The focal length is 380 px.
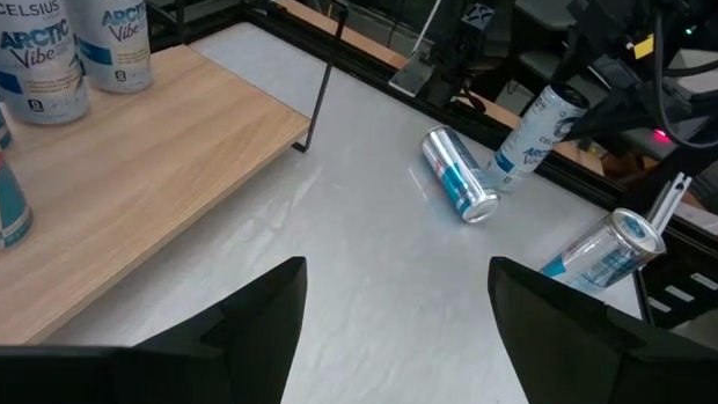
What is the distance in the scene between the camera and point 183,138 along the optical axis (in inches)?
13.93

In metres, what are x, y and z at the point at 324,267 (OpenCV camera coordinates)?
(-0.033, 0.064, 0.366)

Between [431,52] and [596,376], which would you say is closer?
[596,376]

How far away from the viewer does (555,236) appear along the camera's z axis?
0.521 m

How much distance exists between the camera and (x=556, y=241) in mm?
515

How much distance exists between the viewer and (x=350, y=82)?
61.8cm

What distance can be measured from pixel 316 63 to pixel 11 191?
0.478 meters

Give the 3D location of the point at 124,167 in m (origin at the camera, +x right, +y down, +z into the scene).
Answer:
(-0.194, -0.029, 0.310)

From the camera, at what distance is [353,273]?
0.372 meters

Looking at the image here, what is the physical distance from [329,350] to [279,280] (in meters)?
0.251

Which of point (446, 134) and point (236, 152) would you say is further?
point (446, 134)

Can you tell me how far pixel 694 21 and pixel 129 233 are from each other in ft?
1.762

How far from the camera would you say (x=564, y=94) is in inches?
17.79

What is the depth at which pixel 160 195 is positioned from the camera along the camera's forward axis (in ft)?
0.999

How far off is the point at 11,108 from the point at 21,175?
0.205ft

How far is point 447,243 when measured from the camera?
44.3cm

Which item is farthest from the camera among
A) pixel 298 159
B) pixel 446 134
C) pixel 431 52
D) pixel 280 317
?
pixel 431 52

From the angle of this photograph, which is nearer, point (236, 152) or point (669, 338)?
point (669, 338)

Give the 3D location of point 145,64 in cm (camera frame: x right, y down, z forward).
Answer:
(-20.9, -13.5, 36.6)

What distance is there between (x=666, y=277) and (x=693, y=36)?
1.453 feet

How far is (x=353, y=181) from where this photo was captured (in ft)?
1.512

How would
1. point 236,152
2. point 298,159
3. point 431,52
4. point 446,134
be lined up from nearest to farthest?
point 236,152 < point 298,159 < point 446,134 < point 431,52

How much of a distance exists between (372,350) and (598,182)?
1.721ft
